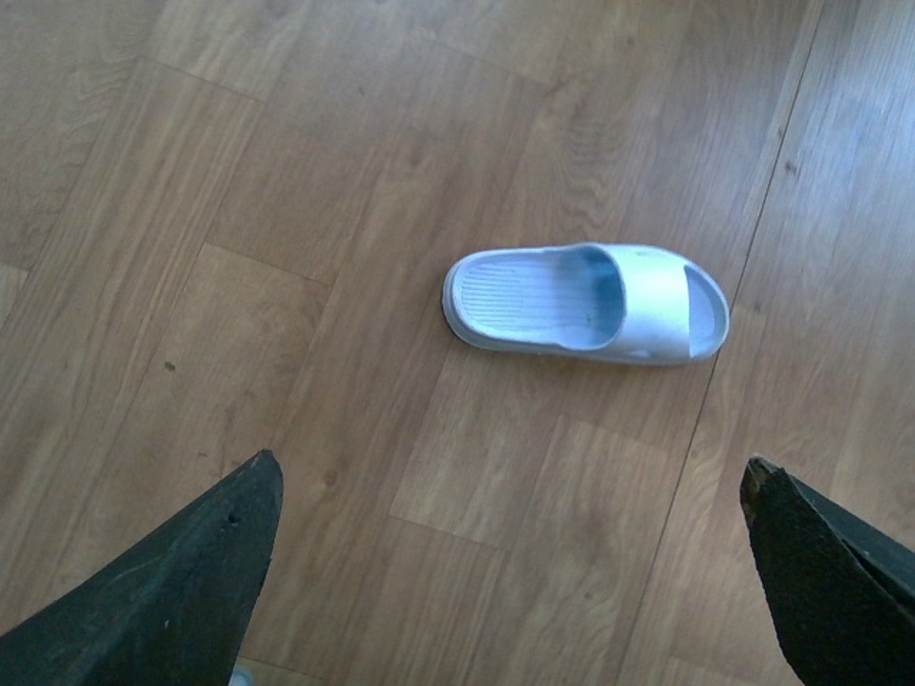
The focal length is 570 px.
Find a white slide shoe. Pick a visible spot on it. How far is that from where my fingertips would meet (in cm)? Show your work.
Where the fingertips would meet: pixel (506, 471), depth ≈ 10.2 cm
White slide shoe: pixel (592, 300), depth ≈ 47.8 cm
Ahead = object depth - fingertip depth = 47.8 - 10.2 = 37.6 cm
Right of the fingertips ≈ 10.5 cm
Down from the fingertips ≈ -6.3 cm
Distance = √(ahead² + right² + down²) = √(37.6² + 10.5² + (-6.3)²) = 39.5 cm
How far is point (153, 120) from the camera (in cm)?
45.6
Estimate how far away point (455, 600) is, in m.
0.459
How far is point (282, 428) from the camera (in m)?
0.450
